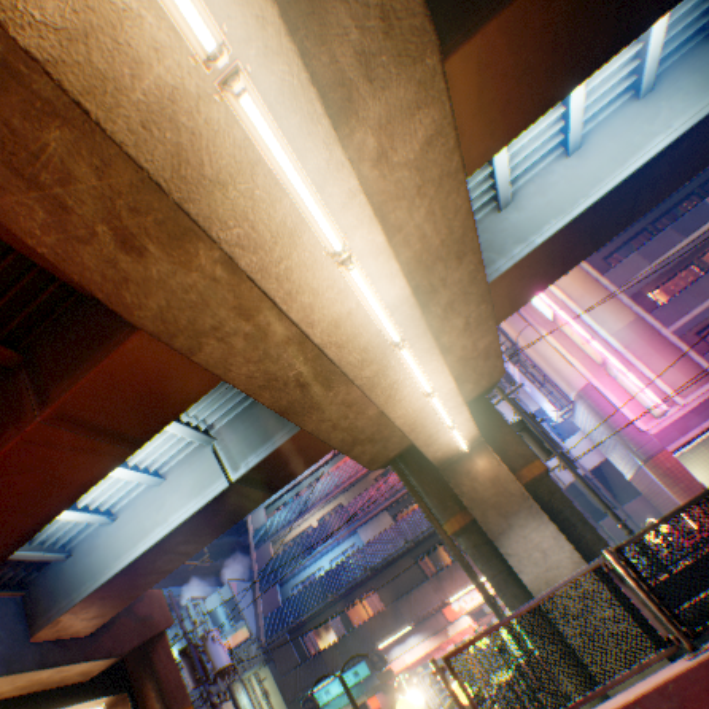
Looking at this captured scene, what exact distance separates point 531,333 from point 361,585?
1686 cm

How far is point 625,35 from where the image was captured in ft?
28.0

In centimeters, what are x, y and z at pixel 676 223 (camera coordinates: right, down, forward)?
(1642, -649, 2918)

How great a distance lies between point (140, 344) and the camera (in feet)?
23.7

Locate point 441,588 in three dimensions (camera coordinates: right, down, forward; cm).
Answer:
(426, 1179, 2473)

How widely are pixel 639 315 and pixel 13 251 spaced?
28151 millimetres

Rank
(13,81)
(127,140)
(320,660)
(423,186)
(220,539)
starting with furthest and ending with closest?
1. (220,539)
2. (320,660)
3. (423,186)
4. (13,81)
5. (127,140)

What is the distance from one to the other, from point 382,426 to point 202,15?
944 cm

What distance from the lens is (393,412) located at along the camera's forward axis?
10137 mm

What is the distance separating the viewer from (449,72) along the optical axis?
7.10 m

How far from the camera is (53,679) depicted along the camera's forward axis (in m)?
12.5

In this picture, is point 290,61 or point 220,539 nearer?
point 290,61

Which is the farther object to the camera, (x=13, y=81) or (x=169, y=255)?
(x=169, y=255)

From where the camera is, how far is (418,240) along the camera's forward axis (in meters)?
7.77

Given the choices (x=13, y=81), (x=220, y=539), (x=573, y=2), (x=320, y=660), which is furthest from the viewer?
(x=220, y=539)

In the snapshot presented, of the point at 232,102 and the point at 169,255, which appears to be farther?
the point at 169,255

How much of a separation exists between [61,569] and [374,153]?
42.8 ft

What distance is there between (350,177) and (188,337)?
9.31 feet

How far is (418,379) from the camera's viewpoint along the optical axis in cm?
940

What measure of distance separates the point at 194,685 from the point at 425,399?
16945 mm

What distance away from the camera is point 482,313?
10577mm

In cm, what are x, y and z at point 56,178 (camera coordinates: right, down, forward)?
(-279, -161, 470)

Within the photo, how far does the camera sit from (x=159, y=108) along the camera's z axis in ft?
12.7
